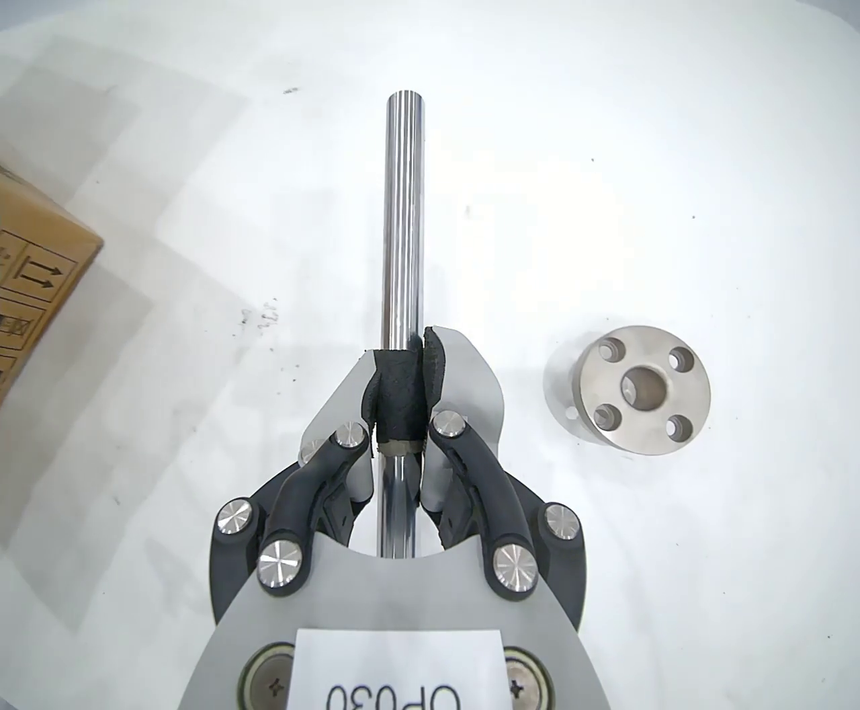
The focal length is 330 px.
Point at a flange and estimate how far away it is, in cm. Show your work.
Position in the image: (641, 388)
Edge pixels: (573, 390), (709, 390)
Apparent span = 709 - 573 = 136 px
Actual span: about 6.1 cm
Distance from the camera = focal length * actual span / apparent span = 330 * 6.1 / 136 = 14.8 cm
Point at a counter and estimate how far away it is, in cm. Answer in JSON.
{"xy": [605, 168], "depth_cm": 18.2}
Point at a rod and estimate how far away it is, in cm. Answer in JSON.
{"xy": [406, 200], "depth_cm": 12.5}
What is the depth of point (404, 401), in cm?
11.5
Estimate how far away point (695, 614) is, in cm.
13.7
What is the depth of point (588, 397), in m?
0.141
